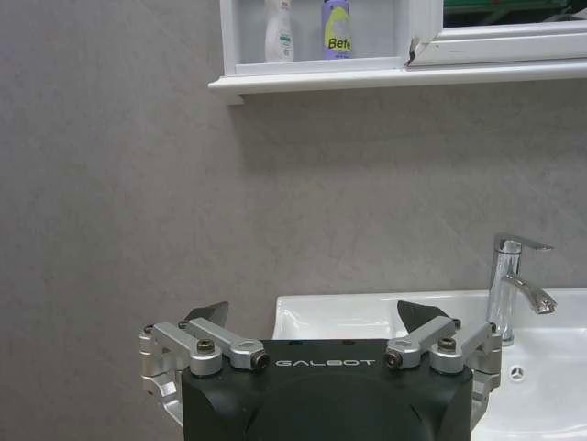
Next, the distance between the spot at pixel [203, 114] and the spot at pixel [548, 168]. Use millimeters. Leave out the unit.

636

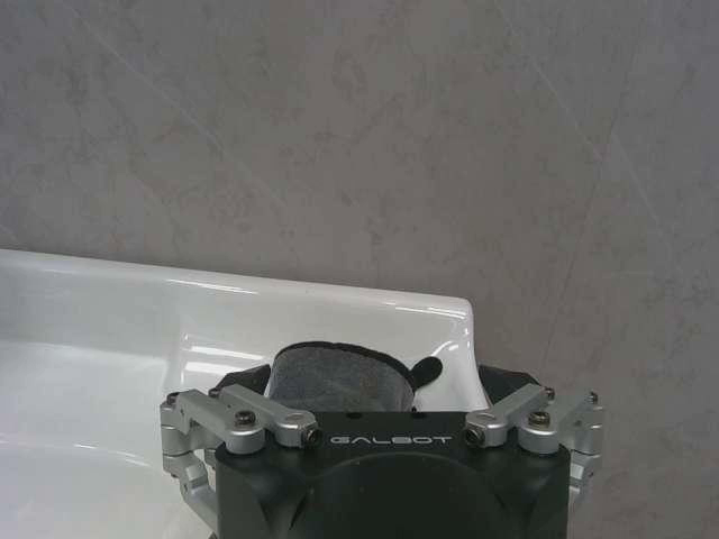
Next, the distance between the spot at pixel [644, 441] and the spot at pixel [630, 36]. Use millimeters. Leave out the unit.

355

